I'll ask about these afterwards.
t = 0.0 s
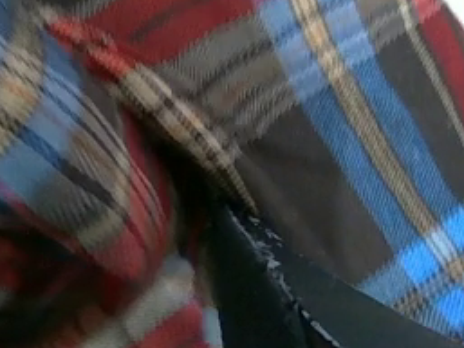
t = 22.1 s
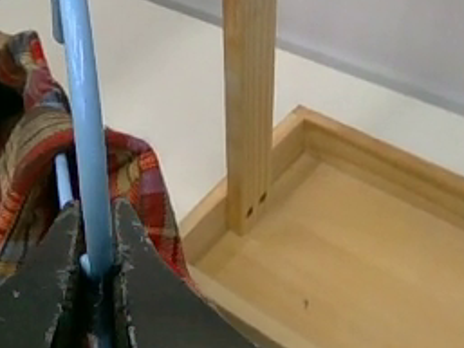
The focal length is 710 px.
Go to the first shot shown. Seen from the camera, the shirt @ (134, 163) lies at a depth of 5.2 inches.
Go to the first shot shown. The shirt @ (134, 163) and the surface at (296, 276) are 1.6 inches apart.
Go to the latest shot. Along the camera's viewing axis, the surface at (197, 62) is 34.0 inches out.
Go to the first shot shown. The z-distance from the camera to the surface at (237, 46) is 6.0 inches.
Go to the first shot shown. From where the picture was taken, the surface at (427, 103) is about 7.0 inches away.
